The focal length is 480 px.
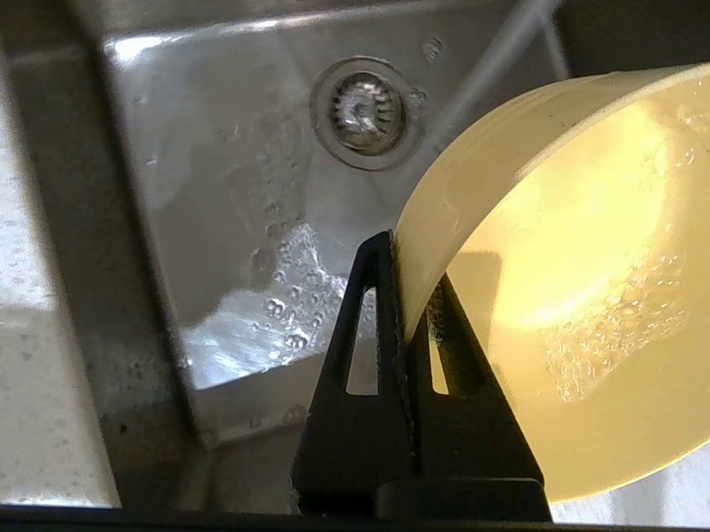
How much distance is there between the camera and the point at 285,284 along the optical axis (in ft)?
1.48

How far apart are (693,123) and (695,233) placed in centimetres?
3.8

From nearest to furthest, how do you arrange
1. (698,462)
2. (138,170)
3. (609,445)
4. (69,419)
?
(609,445), (69,419), (698,462), (138,170)

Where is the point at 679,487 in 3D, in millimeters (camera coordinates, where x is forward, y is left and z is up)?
(288, -196, -134)

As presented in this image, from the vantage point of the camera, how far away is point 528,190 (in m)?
0.15

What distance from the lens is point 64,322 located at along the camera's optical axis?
214mm

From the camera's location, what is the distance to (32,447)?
0.20m

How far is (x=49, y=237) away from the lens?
219 millimetres

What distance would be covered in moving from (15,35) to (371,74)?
0.32 meters

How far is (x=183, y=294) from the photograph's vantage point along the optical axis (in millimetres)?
429

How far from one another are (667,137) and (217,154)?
385 mm

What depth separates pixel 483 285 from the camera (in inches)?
6.27

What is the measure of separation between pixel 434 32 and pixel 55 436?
1.616 feet

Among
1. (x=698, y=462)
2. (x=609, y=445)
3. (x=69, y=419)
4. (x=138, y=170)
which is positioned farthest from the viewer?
(x=138, y=170)

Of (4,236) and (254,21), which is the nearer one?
(4,236)

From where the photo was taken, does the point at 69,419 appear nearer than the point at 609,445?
No

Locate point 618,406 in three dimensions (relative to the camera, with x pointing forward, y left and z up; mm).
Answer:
(151, -83, -44)

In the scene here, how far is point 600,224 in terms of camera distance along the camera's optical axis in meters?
0.15

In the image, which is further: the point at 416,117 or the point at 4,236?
the point at 416,117

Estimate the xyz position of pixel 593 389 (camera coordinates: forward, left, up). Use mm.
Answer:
(156, -78, -40)

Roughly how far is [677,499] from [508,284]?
234 mm

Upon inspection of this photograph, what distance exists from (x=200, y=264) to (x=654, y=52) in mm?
449

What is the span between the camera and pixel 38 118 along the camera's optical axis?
244 millimetres
